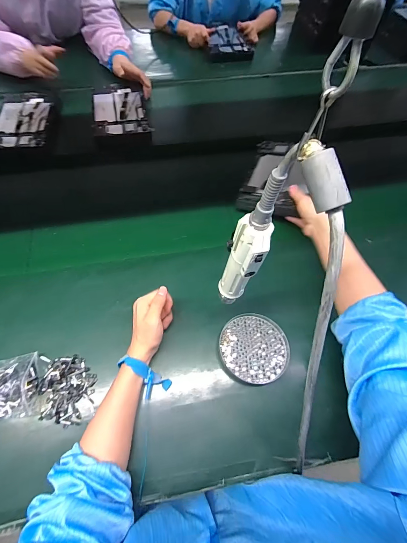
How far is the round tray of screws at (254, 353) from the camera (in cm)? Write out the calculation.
Endpoints: (218, 349), (289, 349)
Actual size ≈ 12.4 cm
Size in the image = 289 - 218 = 71 px
Focal length ≈ 270 px
Distance = focal length · actual size / size in the image = 270 · 12.4 / 71 = 47.2 cm
